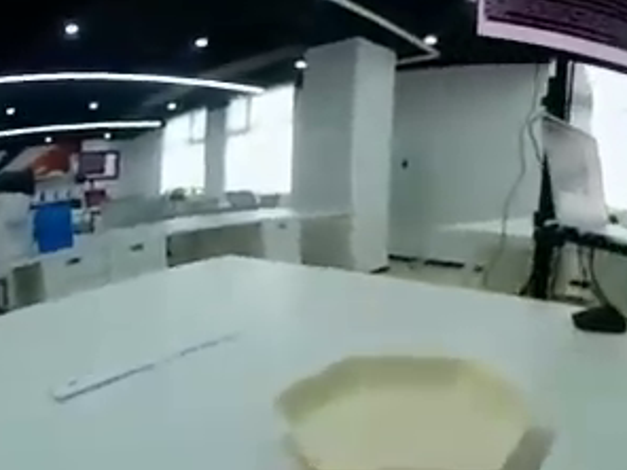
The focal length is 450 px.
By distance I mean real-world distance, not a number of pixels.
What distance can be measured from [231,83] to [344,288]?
549.9cm

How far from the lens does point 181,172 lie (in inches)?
256.15

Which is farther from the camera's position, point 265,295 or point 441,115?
point 441,115

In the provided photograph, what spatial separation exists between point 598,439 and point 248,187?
5689 millimetres

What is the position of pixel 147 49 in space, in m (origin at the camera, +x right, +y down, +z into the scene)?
(-1.991, -2.173, 4.593)

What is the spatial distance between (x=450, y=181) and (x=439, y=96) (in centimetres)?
101.5

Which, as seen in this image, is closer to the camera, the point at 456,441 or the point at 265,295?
the point at 456,441

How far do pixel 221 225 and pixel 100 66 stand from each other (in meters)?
3.330

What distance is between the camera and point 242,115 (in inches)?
235.02

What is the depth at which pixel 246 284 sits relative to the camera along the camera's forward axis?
3.108ft

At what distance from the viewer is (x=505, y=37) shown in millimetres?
795

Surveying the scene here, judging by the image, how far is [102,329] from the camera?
678 millimetres

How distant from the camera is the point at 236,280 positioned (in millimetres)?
1004

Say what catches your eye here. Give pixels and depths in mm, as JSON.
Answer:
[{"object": "cream hexagonal tray", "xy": [409, 422], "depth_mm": 346}]

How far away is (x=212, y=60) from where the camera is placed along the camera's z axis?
17.009 ft

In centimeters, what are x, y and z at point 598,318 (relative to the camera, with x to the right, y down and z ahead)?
(43.2, 11.4, 57.4)

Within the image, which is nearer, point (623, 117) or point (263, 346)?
point (263, 346)

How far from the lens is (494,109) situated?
4415 millimetres
